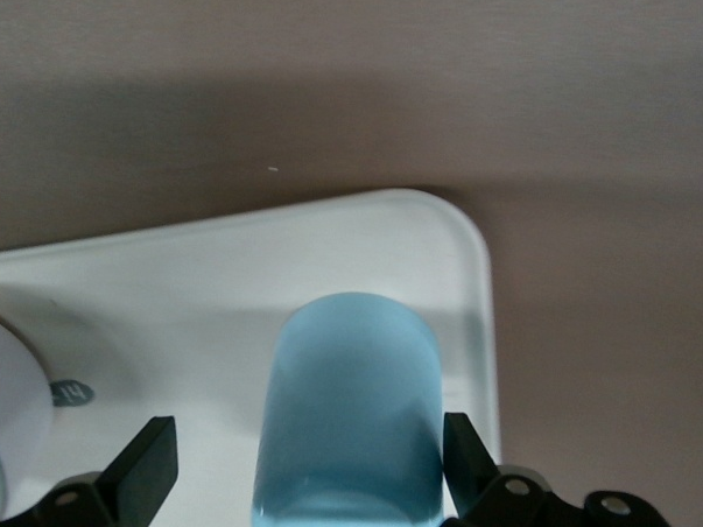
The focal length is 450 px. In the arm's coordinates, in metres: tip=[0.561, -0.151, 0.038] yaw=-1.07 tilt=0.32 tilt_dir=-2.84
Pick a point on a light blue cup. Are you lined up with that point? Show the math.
Light blue cup: at (351, 442)
Where the gripper would land: (323, 354)
Gap right in the picture ≈ 0.016 m
Gap up in the picture ≈ 0.022 m, ignoring height (the point only appears below the landing spot because of the viewpoint)
Picture right, in the arm's axes = (cos(yaw), sin(yaw)) = (cos(-1.07), sin(-1.07)) = (0.480, -0.877)
Picture up, in the arm's axes = (-sin(yaw), cos(yaw)) = (0.877, 0.480)
Move = gap right · picture right + gap up · picture up = 0.016 · (0.480, -0.877) + 0.022 · (0.877, 0.480) = (0.027, -0.003) m
Goal = tip + move = (0.561, -0.151) + (0.027, -0.003) = (0.588, -0.154) m
Distance to move = √(0.027² + (-0.003)²) = 0.027 m
Lined up (within 0.02 m)? 0.027 ≥ 0.02, so no
